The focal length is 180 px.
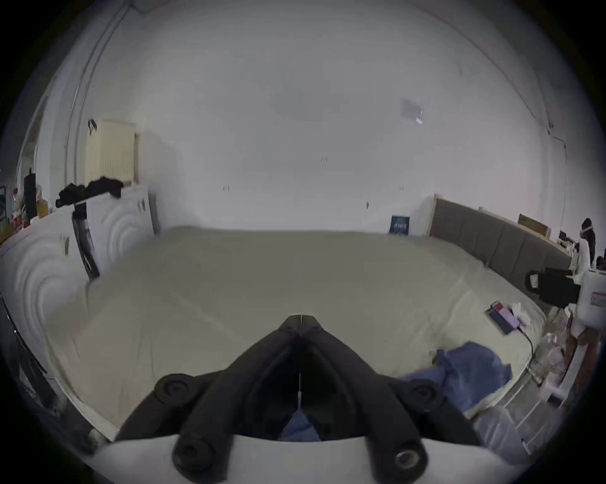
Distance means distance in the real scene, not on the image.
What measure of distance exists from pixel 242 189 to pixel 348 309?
98.6cm

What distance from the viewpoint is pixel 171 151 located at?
95.1cm

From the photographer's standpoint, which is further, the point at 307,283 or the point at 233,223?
the point at 233,223

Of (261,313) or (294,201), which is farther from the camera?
(294,201)

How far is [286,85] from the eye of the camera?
870 millimetres

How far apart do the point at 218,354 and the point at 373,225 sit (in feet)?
4.10

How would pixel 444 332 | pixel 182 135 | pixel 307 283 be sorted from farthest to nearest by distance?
1. pixel 182 135
2. pixel 307 283
3. pixel 444 332

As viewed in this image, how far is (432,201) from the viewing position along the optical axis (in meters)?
1.19

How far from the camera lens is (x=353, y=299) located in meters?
0.53

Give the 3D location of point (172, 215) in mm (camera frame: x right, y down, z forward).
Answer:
(-995, -206, 1121)

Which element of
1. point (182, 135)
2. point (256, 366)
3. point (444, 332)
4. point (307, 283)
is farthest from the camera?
point (182, 135)

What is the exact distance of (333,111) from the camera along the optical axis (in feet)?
3.15

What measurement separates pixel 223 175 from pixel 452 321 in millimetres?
1387

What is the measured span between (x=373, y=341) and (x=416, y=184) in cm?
128.0

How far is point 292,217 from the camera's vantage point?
3.943ft

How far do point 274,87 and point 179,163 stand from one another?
0.84 m

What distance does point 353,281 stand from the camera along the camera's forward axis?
61.7cm

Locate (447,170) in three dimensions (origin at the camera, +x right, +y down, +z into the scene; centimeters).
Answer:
(124.0, -62.4, 113.8)

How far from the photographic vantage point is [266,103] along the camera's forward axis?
0.91m

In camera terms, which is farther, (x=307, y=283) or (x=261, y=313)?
(x=307, y=283)

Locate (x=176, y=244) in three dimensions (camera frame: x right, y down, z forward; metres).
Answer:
(-0.692, 0.009, 0.820)

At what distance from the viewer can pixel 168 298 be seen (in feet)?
1.44

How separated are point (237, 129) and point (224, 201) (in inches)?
19.53
